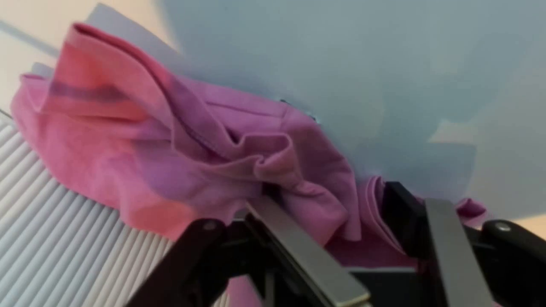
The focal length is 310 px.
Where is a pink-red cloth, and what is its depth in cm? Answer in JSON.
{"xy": [194, 147], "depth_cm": 14.4}
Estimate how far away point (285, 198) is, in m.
0.149
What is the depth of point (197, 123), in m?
0.138
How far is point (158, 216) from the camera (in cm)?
17.1
